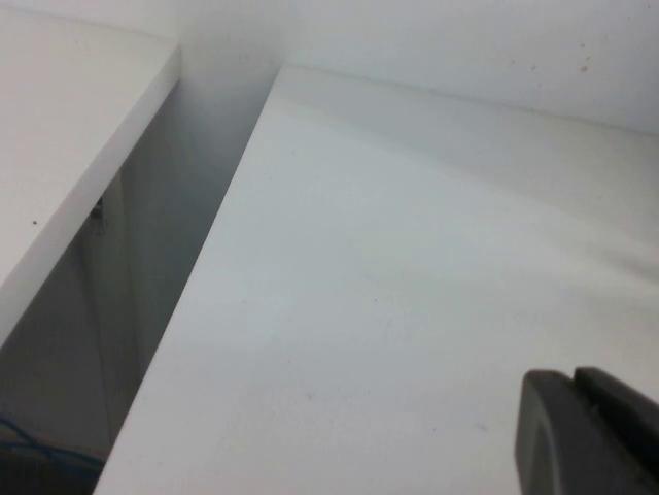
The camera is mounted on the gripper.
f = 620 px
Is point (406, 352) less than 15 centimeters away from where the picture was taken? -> no
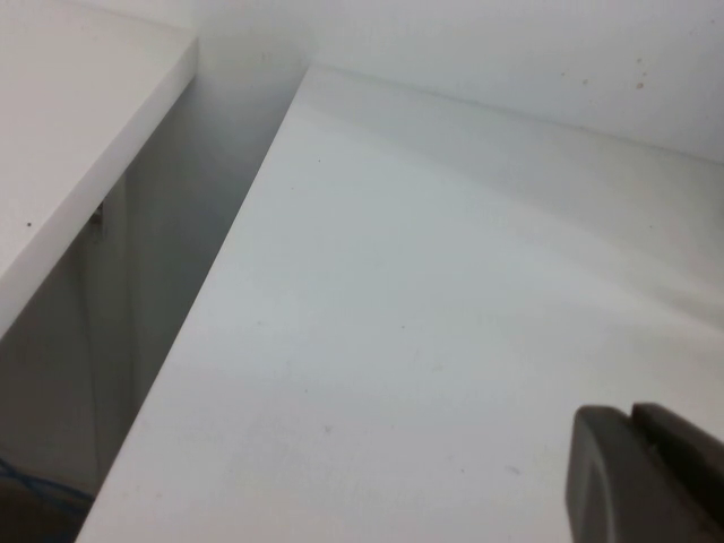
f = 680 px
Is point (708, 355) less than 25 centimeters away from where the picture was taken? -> no
